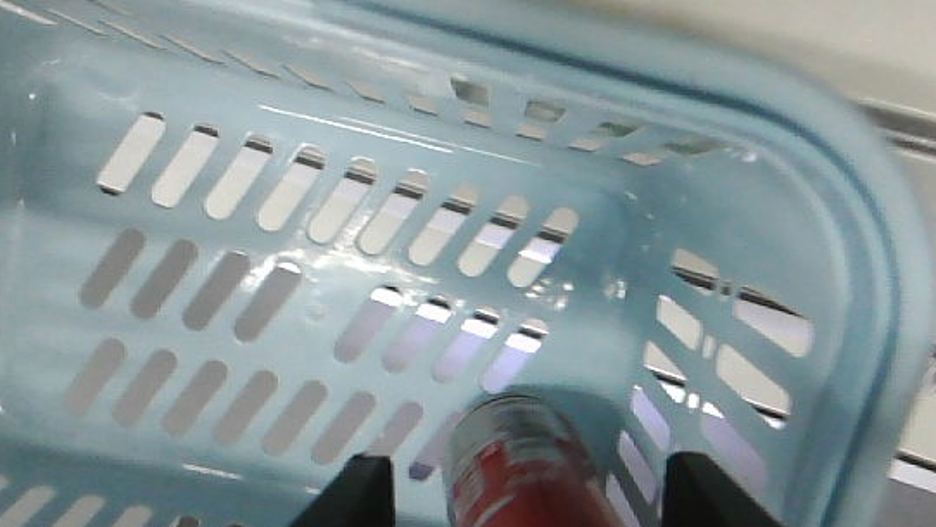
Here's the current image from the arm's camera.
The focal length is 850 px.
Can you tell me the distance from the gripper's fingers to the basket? 7.8in.
